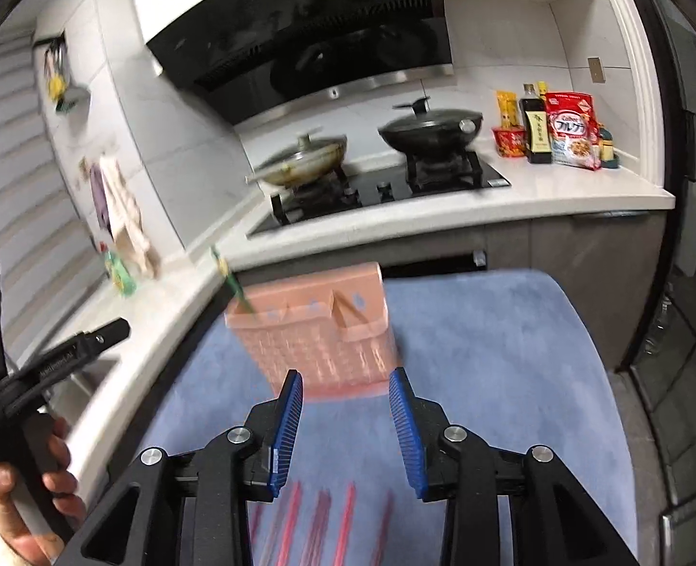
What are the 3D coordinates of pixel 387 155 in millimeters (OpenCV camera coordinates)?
(155, -503, 1096)

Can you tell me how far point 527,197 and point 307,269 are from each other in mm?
578

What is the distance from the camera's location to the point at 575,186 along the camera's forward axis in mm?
568

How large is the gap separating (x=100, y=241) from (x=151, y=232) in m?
0.284

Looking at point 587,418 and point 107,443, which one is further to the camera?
point 107,443

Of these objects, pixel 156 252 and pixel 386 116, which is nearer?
pixel 156 252

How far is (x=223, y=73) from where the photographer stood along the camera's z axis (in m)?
0.790

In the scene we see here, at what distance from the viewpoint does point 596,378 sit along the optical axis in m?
0.261

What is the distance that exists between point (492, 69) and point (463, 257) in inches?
32.19

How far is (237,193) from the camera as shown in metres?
1.099

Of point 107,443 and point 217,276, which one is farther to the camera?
point 217,276

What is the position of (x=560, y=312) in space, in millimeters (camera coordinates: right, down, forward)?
(323, 38, 369)

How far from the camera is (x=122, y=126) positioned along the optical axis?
58.5 centimetres

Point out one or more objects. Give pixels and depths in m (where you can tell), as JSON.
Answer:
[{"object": "black hob", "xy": [377, 188]}, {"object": "pink slotted utensil holder", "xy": [317, 335], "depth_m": 0.317}, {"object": "blue mat", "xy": [487, 357], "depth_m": 0.354}, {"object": "bottle", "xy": [538, 133], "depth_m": 0.699}]

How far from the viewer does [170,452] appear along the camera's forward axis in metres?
0.346

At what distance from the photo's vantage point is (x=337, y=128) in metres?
1.079

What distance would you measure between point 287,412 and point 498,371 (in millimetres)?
326

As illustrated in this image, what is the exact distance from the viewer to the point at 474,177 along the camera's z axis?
0.733 m
